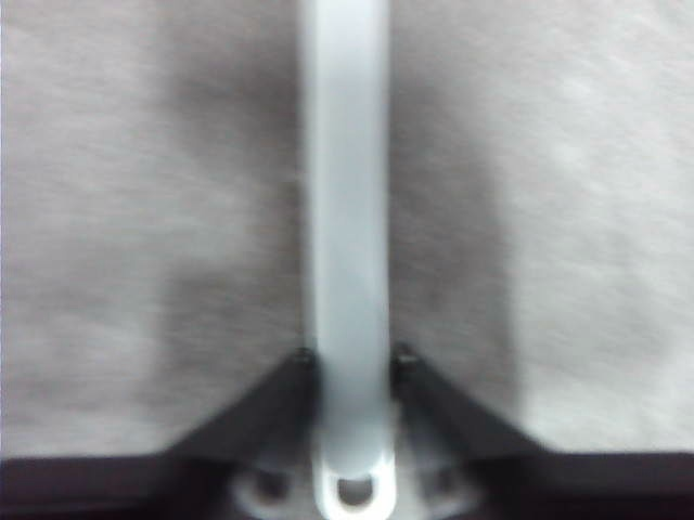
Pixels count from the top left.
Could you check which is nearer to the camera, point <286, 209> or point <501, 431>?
point <501, 431>
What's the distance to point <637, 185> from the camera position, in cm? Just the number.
15.0
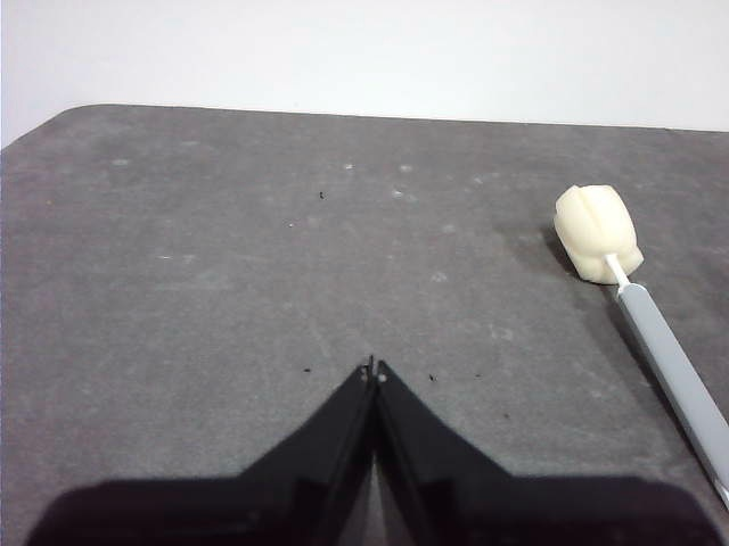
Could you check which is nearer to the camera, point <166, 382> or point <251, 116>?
point <166, 382>
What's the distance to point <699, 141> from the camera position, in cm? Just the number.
72.4
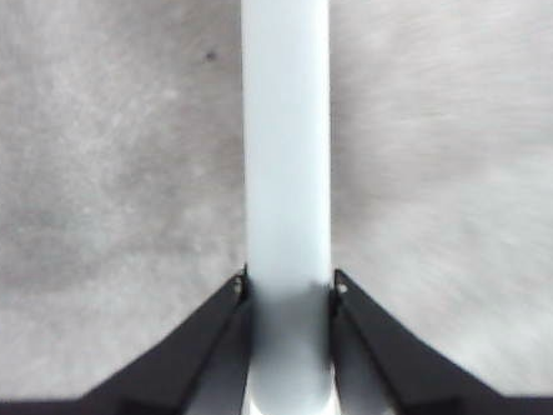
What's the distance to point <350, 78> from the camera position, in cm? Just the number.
21.6
